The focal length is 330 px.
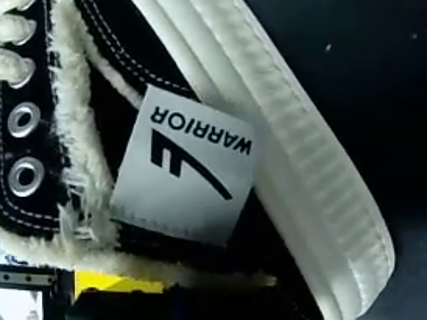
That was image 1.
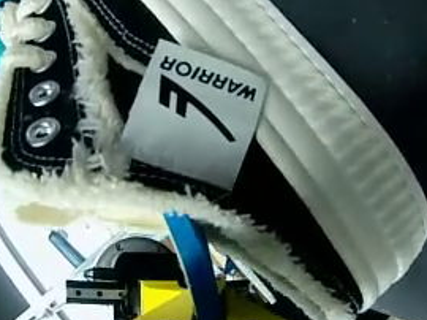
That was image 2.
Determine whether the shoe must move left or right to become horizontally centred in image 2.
Left
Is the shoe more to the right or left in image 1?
Left
